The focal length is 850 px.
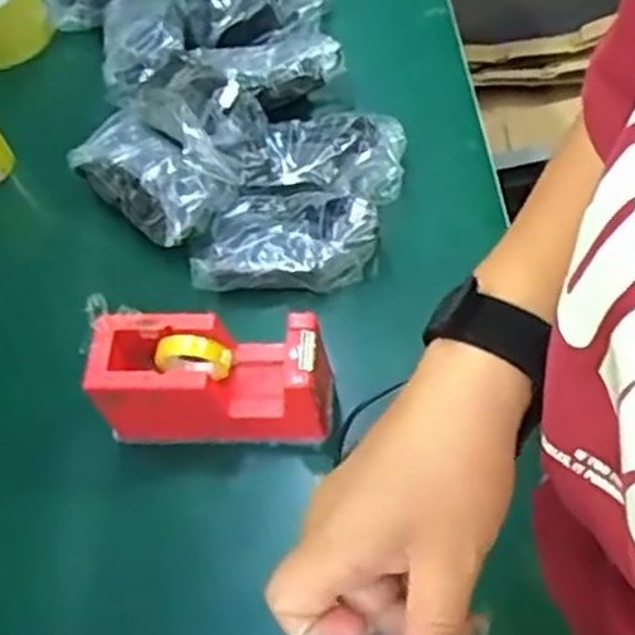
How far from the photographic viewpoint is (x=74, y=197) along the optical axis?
2.308ft

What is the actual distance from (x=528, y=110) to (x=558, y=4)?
0.181 metres

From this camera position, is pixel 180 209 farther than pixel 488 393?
Yes

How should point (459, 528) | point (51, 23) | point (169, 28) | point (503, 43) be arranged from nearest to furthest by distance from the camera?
point (459, 528), point (169, 28), point (51, 23), point (503, 43)

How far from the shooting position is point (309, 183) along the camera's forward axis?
0.595m

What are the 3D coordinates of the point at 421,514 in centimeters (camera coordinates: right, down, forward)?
(3.6, 6.7, 29.0)

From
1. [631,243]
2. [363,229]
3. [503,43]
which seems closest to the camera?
[631,243]

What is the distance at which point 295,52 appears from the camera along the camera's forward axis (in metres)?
0.652

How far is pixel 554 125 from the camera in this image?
3.286 ft

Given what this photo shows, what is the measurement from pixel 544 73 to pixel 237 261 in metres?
0.595

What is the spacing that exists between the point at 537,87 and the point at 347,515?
2.685 feet

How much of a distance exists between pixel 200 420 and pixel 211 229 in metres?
0.145

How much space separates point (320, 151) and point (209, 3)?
18.8 centimetres

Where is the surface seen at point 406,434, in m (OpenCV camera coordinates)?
(0.032, 0.042, 0.308)

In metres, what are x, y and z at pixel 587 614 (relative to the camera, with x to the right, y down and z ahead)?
(0.114, 0.126, 0.355)

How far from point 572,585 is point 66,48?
615 millimetres

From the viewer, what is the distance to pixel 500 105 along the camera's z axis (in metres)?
1.000

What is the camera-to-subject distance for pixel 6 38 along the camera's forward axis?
0.718 meters

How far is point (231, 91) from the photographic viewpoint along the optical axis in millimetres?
577

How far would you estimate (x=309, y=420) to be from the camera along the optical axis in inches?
19.84

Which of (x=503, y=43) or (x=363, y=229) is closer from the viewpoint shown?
(x=363, y=229)

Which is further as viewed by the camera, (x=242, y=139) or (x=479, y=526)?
(x=242, y=139)

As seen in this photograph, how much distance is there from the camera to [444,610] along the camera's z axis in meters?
0.284
